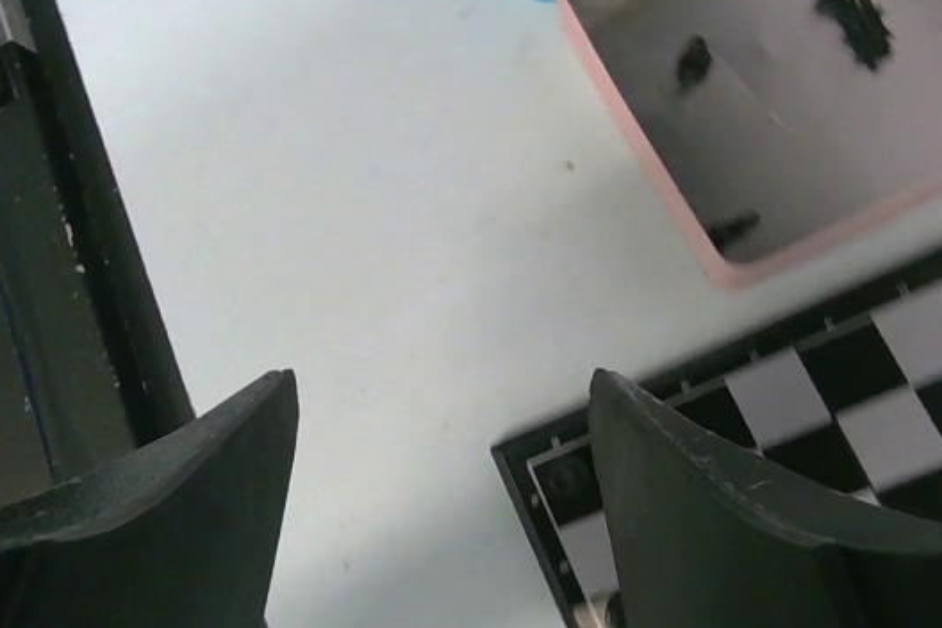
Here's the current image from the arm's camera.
Counting only the direction the gripper points, the chessboard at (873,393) is ahead of the jaw tips by 72 millimetres.
Relative to my fingers, the chessboard is on my right.
